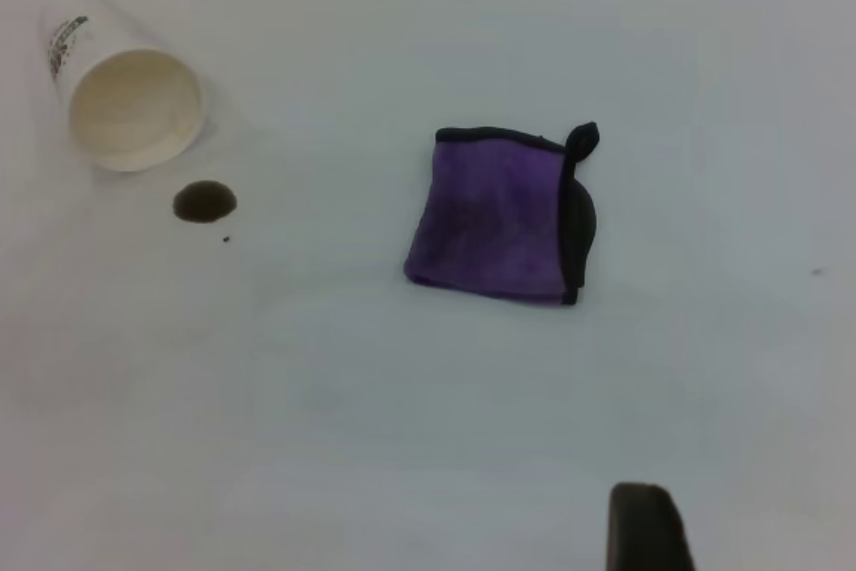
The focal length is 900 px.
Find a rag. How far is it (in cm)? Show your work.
Position in the image: (500, 218)
Endpoints: (428, 191), (595, 219)
Size in the image = sqrt((595 - 428)^2 + (219 - 191)^2) = 169 px
Actual size ≈ 10.9 cm
Depth = focal length * actual size / size in the image = 900 * 10.9 / 169 = 58.0 cm
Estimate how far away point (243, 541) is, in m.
0.476
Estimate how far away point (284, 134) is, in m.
0.624
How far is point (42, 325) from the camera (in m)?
0.547
